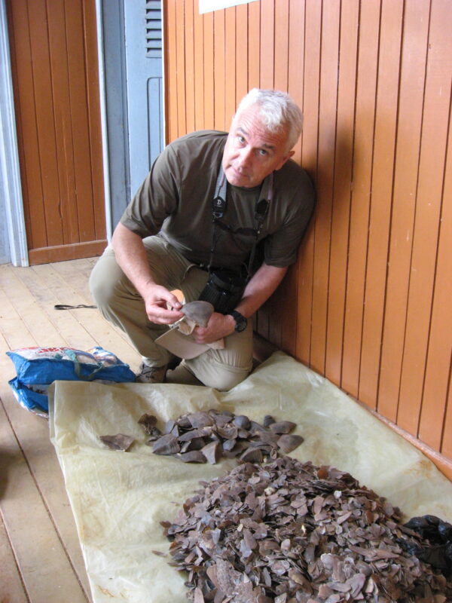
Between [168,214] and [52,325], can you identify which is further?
[52,325]

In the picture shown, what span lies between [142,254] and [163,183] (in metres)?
0.30

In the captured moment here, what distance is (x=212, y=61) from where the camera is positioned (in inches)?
110

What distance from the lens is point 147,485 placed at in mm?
1955

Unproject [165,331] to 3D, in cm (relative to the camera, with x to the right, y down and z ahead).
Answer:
(-27, 13, 274)

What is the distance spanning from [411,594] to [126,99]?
12.3ft

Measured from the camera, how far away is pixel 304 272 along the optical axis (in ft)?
8.20

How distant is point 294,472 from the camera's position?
6.29ft

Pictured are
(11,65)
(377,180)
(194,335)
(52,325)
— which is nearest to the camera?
(377,180)

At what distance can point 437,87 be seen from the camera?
69.4 inches

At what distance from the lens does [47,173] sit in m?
4.28

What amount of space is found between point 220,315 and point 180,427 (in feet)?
1.57

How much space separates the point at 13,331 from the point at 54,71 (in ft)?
6.33

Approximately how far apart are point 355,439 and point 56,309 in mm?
2044

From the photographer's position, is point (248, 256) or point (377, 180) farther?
point (248, 256)

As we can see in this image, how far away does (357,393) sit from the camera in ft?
7.64

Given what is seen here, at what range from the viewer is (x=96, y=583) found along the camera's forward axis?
1.57 metres

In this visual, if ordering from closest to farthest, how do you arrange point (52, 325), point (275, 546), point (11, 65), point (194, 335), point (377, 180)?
point (275, 546), point (377, 180), point (194, 335), point (52, 325), point (11, 65)

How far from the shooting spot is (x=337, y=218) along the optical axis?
226cm

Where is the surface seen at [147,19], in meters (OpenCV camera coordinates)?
(-0.50, -1.80, 3.88)

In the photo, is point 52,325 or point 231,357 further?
point 52,325

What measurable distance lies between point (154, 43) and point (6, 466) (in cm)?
286

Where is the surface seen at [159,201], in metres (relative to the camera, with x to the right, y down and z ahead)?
(-0.26, -0.39, 2.39)
